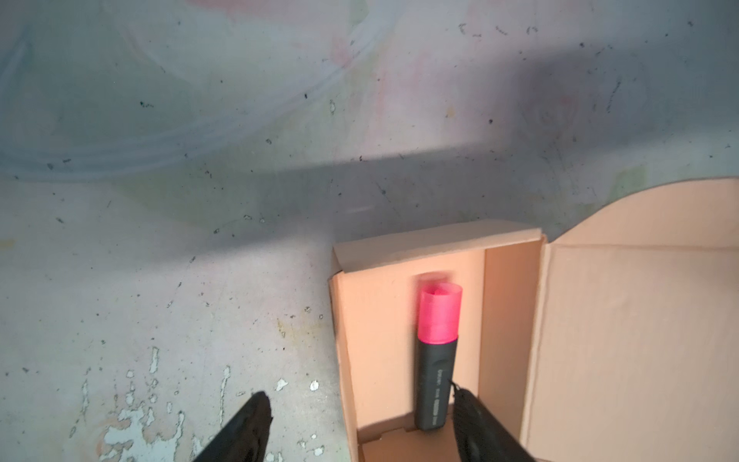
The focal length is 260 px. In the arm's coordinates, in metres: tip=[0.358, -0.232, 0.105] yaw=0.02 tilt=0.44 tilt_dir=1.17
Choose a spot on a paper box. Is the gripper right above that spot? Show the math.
Paper box: pixel (599, 343)
Spot straight below the gripper: (338, 318)
Gap right in the image: about 0.130 m
Gap up in the image: about 0.001 m
Image right, in the arm's axes = (cos(yaw), sin(yaw)) = (cos(0.02), sin(0.02)) = (1.000, 0.020)
Image up, in the arm's axes = (-sin(yaw), cos(yaw)) = (-0.020, 1.000)
Move = gap right * image right + gap up * image up = 0.130 * (1.000, 0.020) + 0.001 * (-0.020, 1.000) = (0.130, 0.004) m
New position = tip + move = (0.358, -0.232) + (0.130, 0.004) = (0.488, -0.228) m
Distance to move = sqrt(0.130^2 + 0.004^2) = 0.130 m
Lined up (within 0.02 m)? 0.130 >= 0.02, so no
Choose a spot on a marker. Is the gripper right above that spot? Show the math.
Marker: pixel (440, 300)
Spot straight below the gripper: (338, 318)
Gap right in the image: about 0.069 m
Gap up in the image: about 0.011 m
Image right, in the arm's axes = (cos(yaw), sin(yaw)) = (cos(0.02), sin(0.02)) = (1.000, 0.020)
Image up, in the arm's axes = (-sin(yaw), cos(yaw)) = (-0.020, 1.000)
Move = gap right * image right + gap up * image up = 0.069 * (1.000, 0.020) + 0.011 * (-0.020, 1.000) = (0.069, 0.012) m
New position = tip + move = (0.358, -0.232) + (0.069, 0.012) = (0.427, -0.220) m
Distance to move = sqrt(0.069^2 + 0.012^2) = 0.070 m
Lined up (within 0.02 m)? 0.070 >= 0.02, so no
